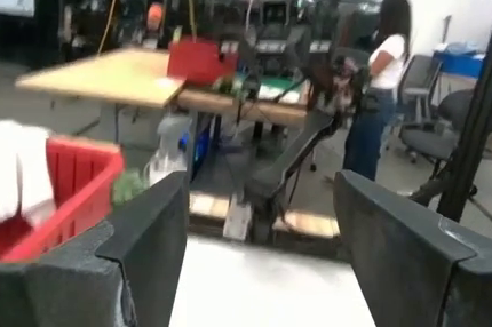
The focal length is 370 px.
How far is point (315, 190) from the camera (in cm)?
286.6
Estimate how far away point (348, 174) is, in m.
0.102
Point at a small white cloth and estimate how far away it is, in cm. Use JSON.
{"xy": [8, 176], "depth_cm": 65.1}
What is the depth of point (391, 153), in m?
3.786
